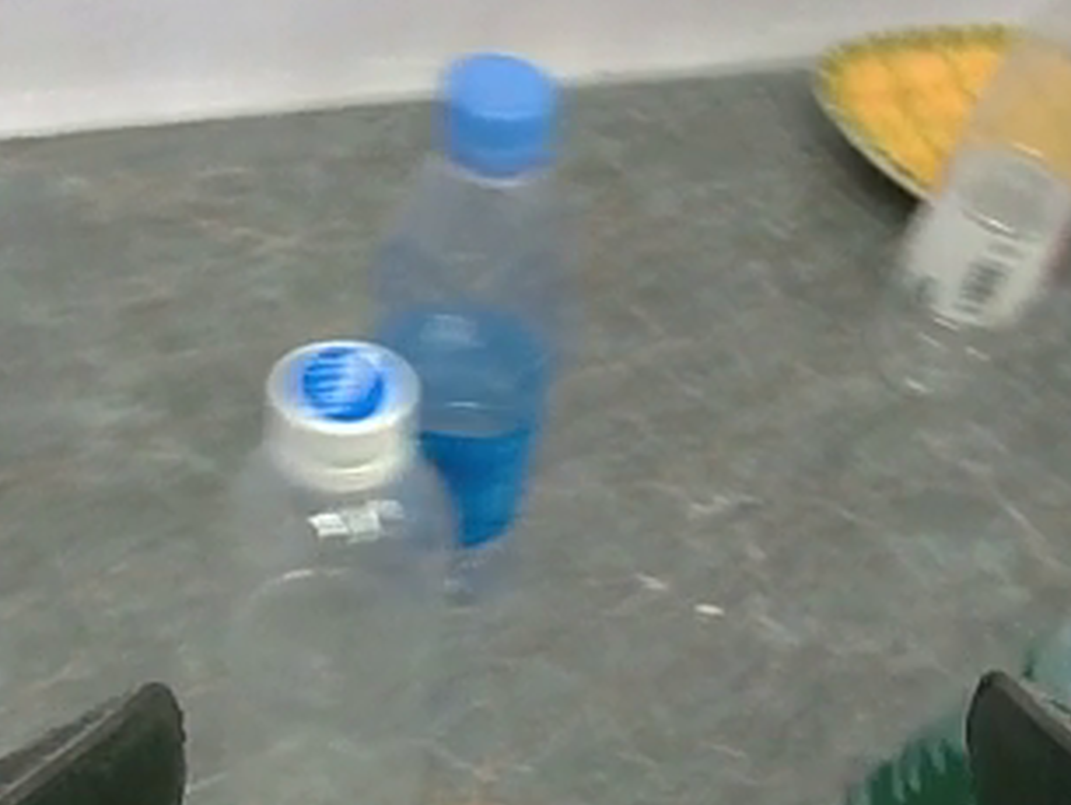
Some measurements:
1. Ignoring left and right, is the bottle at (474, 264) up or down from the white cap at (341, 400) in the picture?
up
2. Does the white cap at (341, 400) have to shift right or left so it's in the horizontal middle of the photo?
right
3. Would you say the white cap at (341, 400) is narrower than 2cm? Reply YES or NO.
NO
